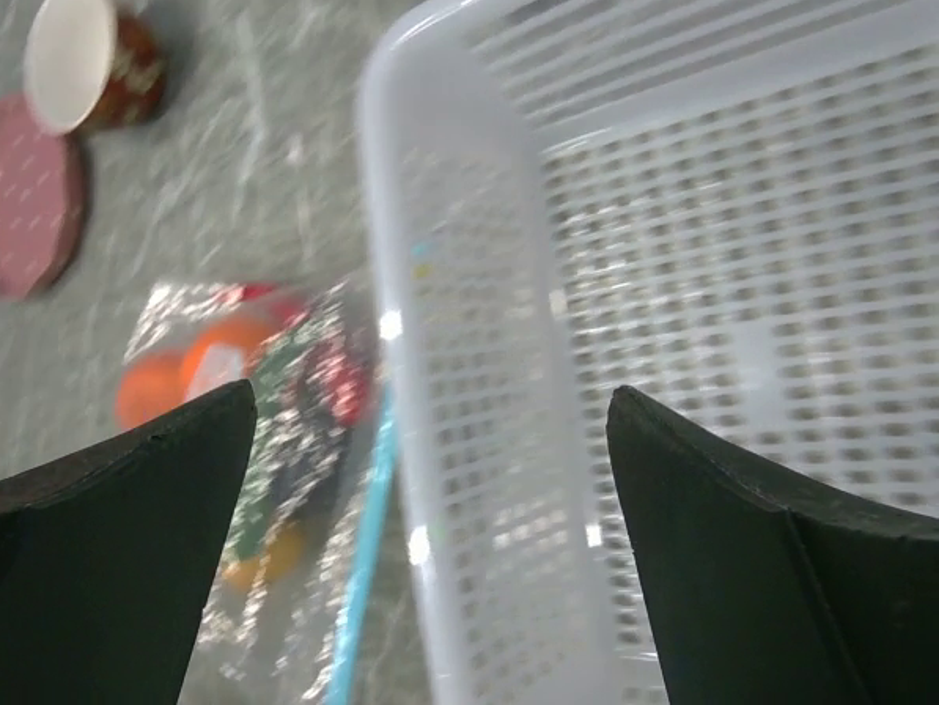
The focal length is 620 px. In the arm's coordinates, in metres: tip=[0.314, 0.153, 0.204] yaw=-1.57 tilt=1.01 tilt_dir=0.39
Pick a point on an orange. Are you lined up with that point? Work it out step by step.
Orange: at (150, 391)
Where the gripper would land if lowered vertically: (635, 367)
Error right in the picture ≈ -0.301 m
Error up in the picture ≈ -0.020 m
Picture right, in the arm's axes = (cos(yaw), sin(yaw)) = (cos(-1.57), sin(-1.57)) = (0.001, -1.000)
Picture up, in the arm's axes = (-sin(yaw), cos(yaw)) = (1.000, 0.001)
Move = error right × picture right + error up × picture up = -0.301 × (0.001, -1.000) + (-0.020) × (1.000, 0.001) = (-0.020, 0.301) m
New position = tip + move = (0.314, 0.153) + (-0.020, 0.301) = (0.294, 0.454) m
Length of the move = √((-0.020)² + 0.301²) = 0.302 m
Lined up (within 0.02 m)? 0.302 ≥ 0.02, so no
